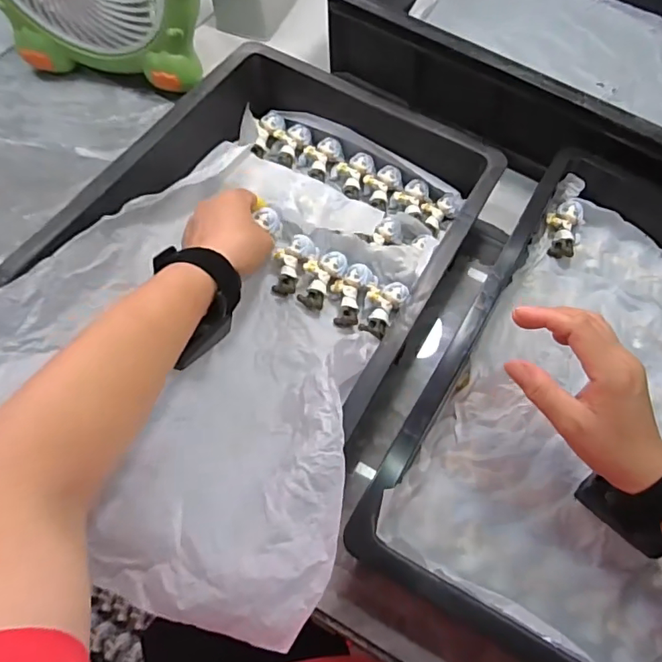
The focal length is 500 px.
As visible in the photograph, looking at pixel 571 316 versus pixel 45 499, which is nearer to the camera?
pixel 45 499

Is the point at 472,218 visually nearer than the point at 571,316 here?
No

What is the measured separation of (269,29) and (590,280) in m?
0.523

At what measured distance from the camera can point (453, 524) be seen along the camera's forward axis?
15.42 inches

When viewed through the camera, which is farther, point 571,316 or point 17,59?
point 17,59

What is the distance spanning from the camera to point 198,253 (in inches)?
15.72

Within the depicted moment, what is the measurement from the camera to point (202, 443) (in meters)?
0.404

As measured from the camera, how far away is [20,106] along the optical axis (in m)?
0.658

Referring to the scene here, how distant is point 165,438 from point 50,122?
450 mm

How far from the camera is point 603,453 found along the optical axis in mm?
292

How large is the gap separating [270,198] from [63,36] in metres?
0.318

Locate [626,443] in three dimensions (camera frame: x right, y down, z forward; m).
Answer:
(0.185, 0.070, 0.290)

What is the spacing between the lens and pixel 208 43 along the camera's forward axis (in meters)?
0.669

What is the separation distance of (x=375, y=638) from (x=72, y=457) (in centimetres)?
26.4

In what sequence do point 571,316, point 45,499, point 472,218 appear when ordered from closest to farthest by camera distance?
point 45,499 → point 571,316 → point 472,218

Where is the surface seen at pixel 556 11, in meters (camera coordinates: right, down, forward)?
(0.334, -0.472, 0.702)

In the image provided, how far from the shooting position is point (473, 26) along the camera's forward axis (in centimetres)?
69.3

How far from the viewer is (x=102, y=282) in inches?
18.76

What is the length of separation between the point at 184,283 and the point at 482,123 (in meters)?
0.407

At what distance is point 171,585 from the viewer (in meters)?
0.320

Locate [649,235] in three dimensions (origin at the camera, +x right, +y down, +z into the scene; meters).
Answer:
(0.344, -0.103, 0.497)

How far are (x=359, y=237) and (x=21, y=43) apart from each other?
1.495 ft

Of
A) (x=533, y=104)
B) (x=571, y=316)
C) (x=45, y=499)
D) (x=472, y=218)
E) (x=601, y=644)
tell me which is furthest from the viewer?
(x=533, y=104)
